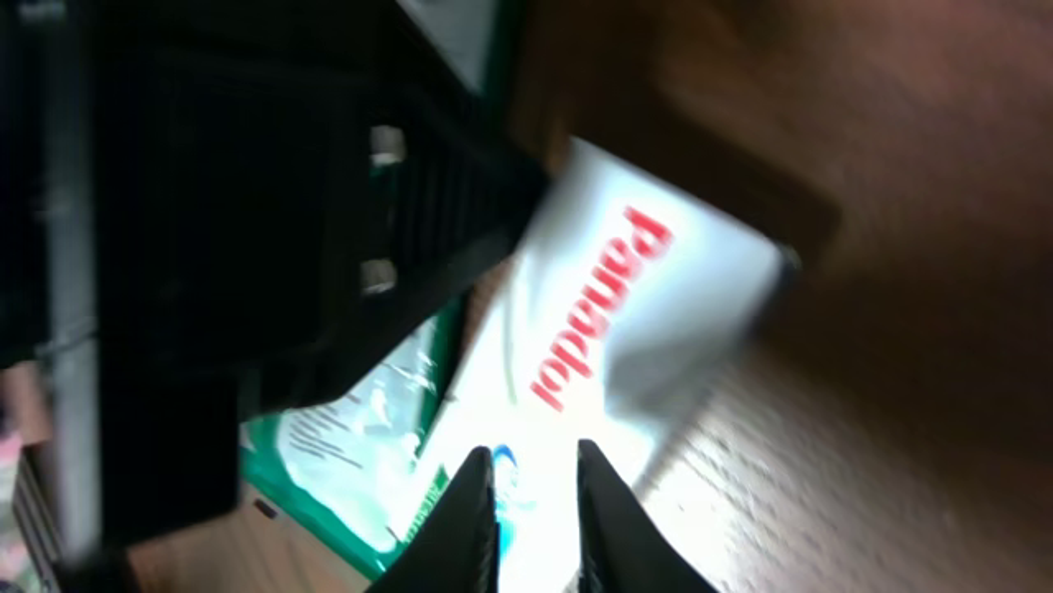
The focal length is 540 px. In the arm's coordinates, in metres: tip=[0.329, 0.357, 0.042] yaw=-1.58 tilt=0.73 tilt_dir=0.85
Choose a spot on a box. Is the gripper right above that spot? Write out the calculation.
Box: at (634, 331)
Going straight down, the gripper lands at: (622, 440)
Gap right in the picture ≈ 0.004 m
Gap up in the picture ≈ 0.027 m
Picture right, in the arm's axes = (cos(yaw), sin(yaw)) = (cos(-1.58), sin(-1.58)) = (-0.009, -1.000)
Picture up, in the arm's axes = (-sin(yaw), cos(yaw)) = (1.000, -0.009)
Move = gap right * picture right + gap up * picture up = 0.004 * (-0.009, -1.000) + 0.027 * (1.000, -0.009) = (0.027, -0.004) m
Goal = tip + move = (0.329, 0.357) + (0.027, -0.004) = (0.356, 0.353) m
Distance to move = sqrt(0.027^2 + (-0.004)^2) = 0.027 m
Lined up (within 0.02 m)? 0.027 >= 0.02, so no
